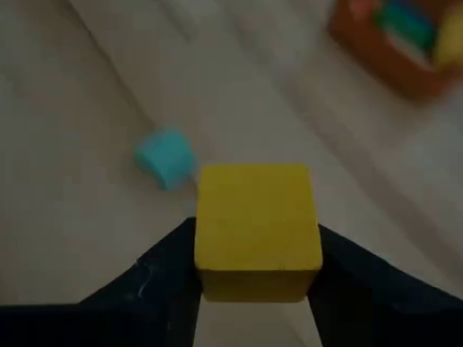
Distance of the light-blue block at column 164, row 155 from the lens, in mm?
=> 226 mm
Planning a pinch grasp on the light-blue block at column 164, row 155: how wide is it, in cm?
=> 3.8 cm
